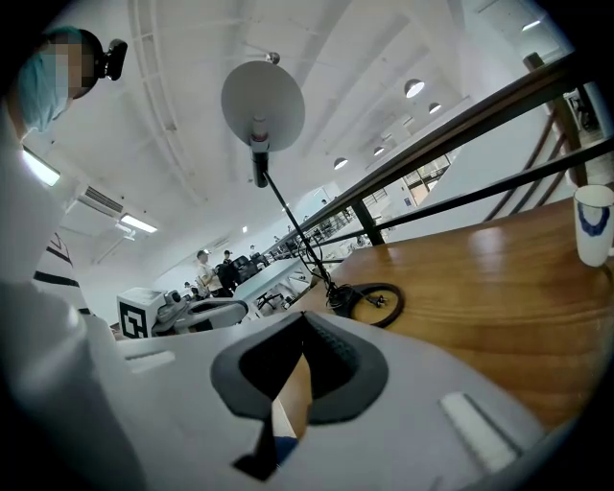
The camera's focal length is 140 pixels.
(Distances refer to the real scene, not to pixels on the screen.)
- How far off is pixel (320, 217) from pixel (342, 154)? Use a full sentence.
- The straight-line distance between pixel (342, 154) and pixel (320, 217) is 636.6 cm.
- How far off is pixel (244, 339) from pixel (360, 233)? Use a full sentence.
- The straight-line distance between pixel (360, 233) and pixel (244, 339) is 93.4 cm.
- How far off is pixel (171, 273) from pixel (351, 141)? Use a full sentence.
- The straight-line distance between pixel (351, 141) and pixel (171, 273) is 910.8 cm.
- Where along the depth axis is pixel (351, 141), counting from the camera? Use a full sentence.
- Relative to the camera, pixel (351, 141) sits at a depth of 536.7 cm.
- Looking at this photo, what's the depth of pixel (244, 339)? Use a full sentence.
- The camera is separated from pixel (244, 339) by 5.7 cm.
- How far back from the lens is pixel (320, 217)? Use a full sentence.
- The camera sees pixel (320, 217) at a depth of 103.9 cm.
